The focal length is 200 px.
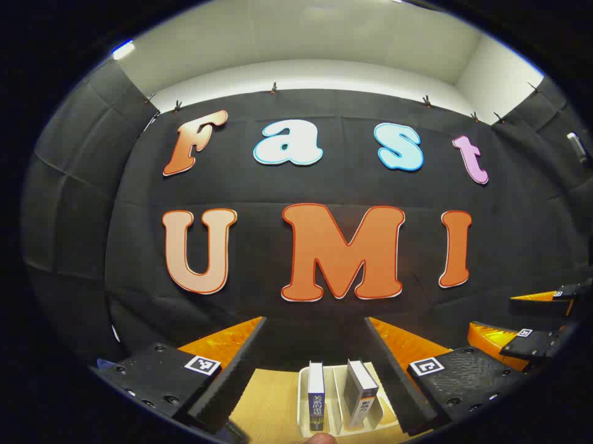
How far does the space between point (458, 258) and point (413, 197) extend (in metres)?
0.300

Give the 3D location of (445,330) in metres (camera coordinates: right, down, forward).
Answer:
(0.556, 0.473, 0.479)

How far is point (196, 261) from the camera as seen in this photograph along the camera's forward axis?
1.924 ft

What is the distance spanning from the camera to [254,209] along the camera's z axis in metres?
0.587

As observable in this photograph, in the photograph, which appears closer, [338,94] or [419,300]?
[419,300]

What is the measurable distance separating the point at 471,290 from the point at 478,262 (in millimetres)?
129

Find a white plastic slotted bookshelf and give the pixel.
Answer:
[332,416]

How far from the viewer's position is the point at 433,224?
0.536 m

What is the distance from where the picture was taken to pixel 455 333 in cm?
47.0

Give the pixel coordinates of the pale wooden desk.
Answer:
(271,401)

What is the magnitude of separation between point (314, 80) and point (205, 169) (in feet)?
2.057

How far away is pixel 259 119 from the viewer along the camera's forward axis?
0.626 metres

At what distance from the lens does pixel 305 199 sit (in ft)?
1.912

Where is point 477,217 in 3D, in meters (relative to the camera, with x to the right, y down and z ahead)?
(0.699, -0.025, 0.530)

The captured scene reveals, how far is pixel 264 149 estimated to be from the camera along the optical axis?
23.97 inches

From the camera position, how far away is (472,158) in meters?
0.551

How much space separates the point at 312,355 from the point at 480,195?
966mm
